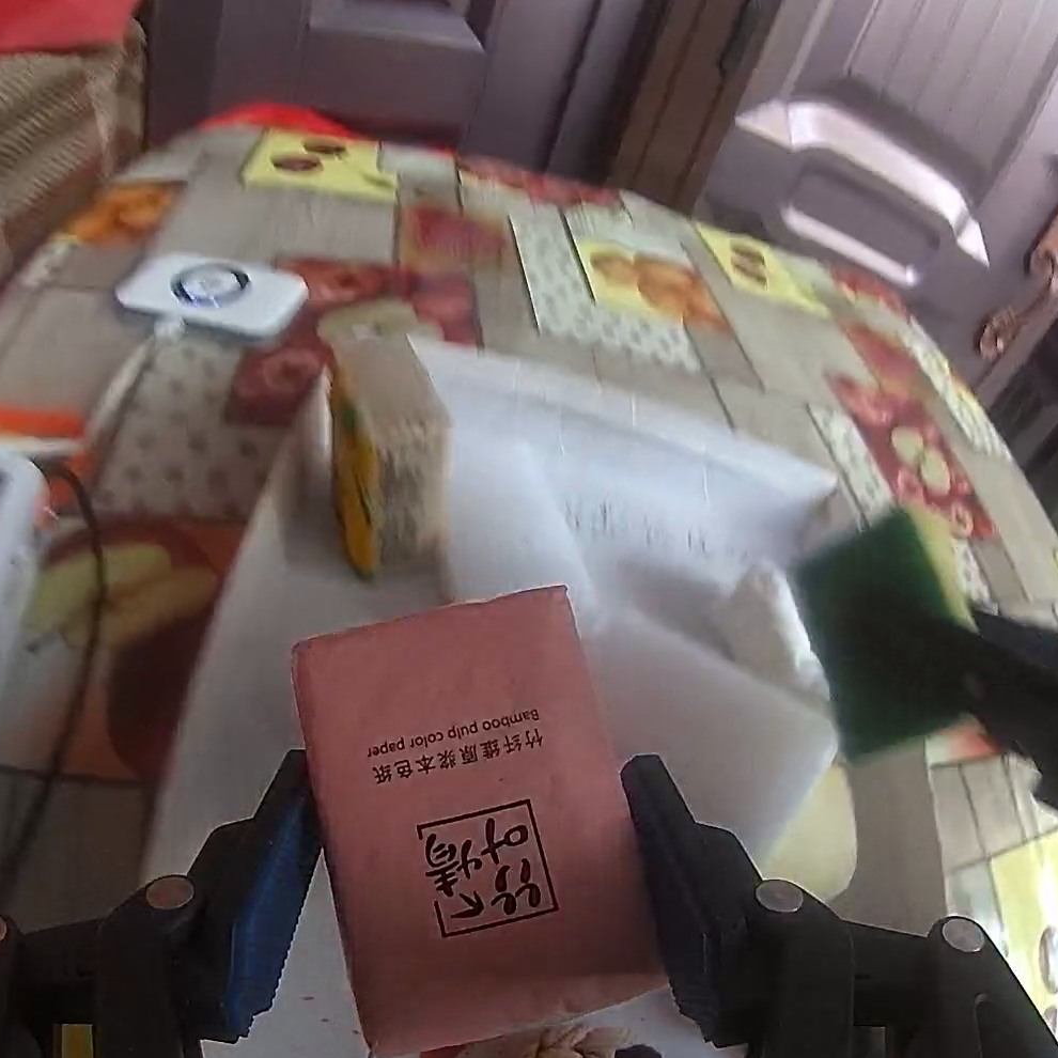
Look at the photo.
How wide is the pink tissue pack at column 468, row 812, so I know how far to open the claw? That'd be about 1.8 inches.
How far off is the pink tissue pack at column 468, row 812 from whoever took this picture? Roughly 3.7 inches.
